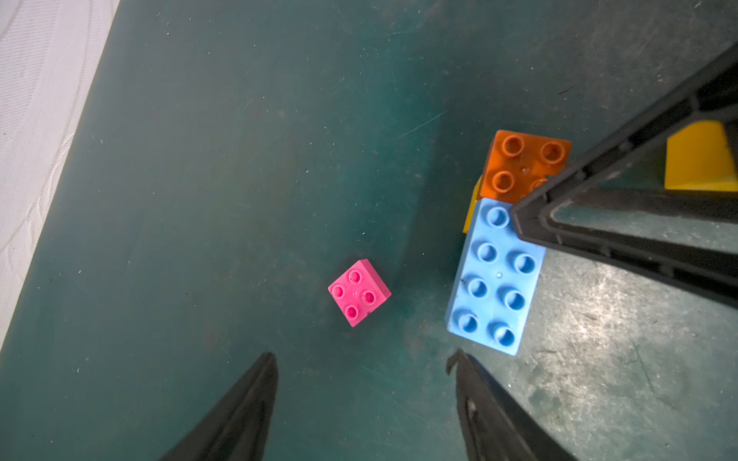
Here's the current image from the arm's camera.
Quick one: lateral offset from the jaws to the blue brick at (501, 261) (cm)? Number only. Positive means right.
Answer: 6
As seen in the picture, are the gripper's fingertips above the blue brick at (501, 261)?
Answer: no
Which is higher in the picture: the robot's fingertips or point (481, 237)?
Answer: point (481, 237)
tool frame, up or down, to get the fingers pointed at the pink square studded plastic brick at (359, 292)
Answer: down
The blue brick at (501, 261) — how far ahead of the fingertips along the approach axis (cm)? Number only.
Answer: 3
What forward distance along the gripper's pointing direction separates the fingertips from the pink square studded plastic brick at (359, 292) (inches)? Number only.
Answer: 3
